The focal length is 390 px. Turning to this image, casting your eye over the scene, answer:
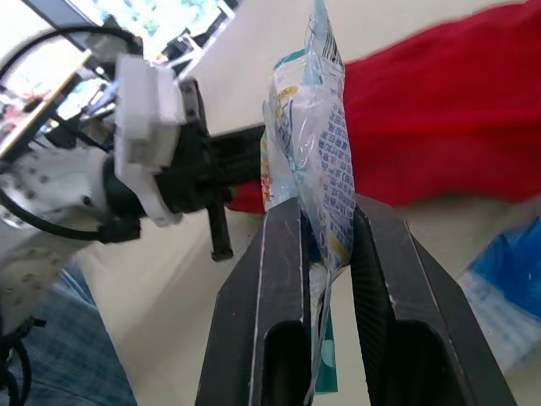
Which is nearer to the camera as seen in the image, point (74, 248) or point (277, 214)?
point (277, 214)

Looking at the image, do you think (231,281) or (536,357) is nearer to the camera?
(231,281)

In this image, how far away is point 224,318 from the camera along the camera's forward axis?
0.206 ft

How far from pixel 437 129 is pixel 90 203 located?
208mm

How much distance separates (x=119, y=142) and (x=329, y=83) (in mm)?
141

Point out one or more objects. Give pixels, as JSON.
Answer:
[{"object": "crinkly clear packet", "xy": [307, 138]}]

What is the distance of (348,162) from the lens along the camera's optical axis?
0.274 feet

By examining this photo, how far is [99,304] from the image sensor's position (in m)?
0.41

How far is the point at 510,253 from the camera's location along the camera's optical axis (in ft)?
0.49

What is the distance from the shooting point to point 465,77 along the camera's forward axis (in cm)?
23.3

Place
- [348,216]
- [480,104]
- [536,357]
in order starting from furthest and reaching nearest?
[480,104] → [536,357] → [348,216]

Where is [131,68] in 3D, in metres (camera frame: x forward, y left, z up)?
(0.206, 0.074, 0.072)

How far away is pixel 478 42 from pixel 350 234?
0.759ft

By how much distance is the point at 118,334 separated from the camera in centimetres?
35.3

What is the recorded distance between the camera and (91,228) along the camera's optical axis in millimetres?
253

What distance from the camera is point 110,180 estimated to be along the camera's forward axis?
0.24m

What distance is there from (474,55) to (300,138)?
0.22m

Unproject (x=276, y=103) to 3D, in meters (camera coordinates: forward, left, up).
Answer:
(0.093, -0.002, 0.024)
